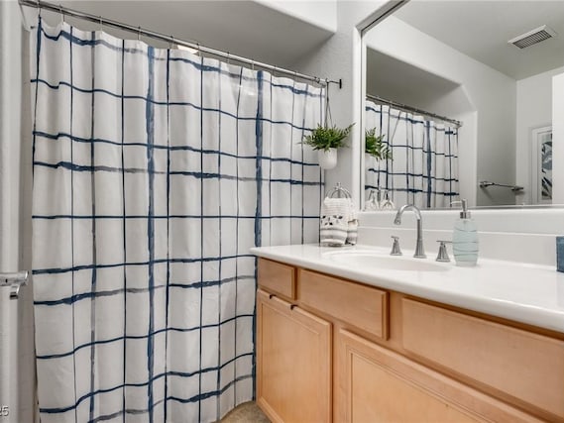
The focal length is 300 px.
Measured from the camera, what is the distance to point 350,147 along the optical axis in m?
1.70

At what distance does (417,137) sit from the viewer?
1.53 m

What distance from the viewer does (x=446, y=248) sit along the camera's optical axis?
48.7 inches

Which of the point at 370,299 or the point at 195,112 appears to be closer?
the point at 370,299

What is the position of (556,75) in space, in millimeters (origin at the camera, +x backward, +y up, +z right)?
(-1047, 449, 905)

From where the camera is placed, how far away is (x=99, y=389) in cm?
126

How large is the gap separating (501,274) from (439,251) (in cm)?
30

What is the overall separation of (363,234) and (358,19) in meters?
1.14

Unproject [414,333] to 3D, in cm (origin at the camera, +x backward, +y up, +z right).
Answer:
(-77, -30, 33)

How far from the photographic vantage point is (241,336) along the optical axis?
5.21 ft

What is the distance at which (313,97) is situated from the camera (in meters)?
1.79

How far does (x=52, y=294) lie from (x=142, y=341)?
41cm

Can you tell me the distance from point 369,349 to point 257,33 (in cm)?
166

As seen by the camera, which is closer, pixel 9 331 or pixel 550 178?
pixel 9 331

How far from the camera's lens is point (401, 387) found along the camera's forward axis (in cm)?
79

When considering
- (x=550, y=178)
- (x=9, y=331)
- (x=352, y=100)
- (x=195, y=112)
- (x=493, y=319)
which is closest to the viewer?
(x=493, y=319)

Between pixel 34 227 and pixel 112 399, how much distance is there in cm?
79

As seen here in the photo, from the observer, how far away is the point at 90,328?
124cm

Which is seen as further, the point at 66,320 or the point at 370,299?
the point at 66,320

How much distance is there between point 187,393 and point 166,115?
130 cm

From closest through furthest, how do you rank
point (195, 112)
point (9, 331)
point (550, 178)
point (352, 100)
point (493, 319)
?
point (493, 319), point (9, 331), point (550, 178), point (195, 112), point (352, 100)

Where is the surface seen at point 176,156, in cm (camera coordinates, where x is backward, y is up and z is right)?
(-141, 26, -49)

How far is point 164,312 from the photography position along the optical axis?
1.38 meters
